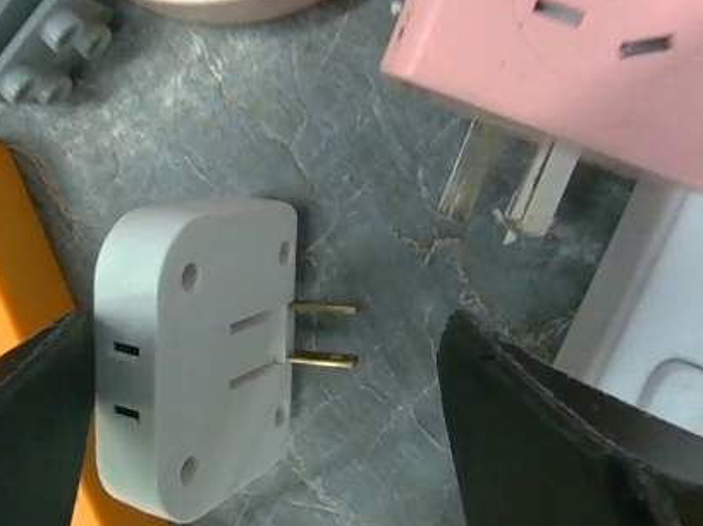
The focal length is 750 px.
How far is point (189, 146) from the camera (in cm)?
18.8
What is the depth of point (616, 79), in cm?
11.4
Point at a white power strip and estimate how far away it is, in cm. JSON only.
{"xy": [700, 334], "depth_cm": 14.5}
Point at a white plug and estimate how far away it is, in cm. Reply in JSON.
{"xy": [195, 263], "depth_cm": 13.7}
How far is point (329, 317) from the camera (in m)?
0.188
